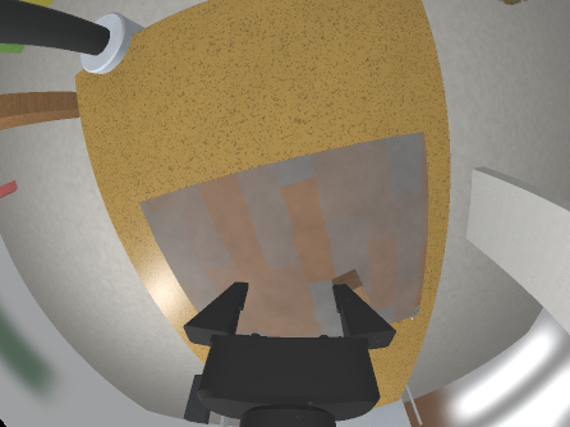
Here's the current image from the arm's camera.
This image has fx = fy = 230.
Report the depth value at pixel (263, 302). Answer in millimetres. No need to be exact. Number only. 341
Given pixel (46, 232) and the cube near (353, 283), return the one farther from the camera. pixel (46, 232)
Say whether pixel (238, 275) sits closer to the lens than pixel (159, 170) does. no
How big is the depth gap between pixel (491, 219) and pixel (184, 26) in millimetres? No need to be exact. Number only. 845
